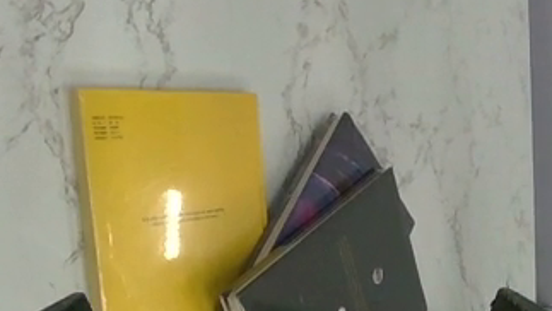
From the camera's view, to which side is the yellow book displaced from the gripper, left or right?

left

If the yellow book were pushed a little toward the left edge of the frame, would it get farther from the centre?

yes

